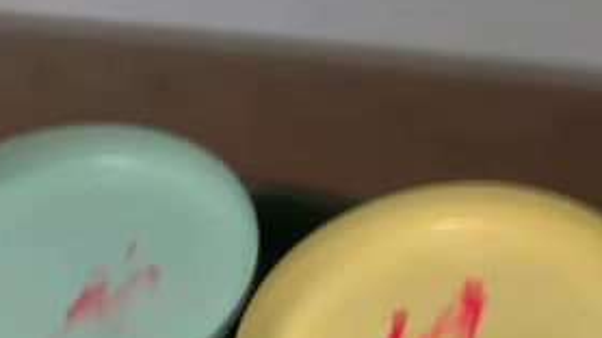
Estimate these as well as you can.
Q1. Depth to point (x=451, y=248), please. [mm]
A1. I'd estimate 337 mm.

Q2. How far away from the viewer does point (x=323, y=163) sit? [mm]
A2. Point (x=323, y=163) sits about 473 mm away.

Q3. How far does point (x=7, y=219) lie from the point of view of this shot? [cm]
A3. Maybe 38.7 cm.

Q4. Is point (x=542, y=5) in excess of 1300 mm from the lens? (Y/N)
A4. N.

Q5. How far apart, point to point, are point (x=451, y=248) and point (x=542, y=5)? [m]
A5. About 0.312 m.

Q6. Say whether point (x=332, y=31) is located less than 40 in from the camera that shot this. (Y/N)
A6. Y.

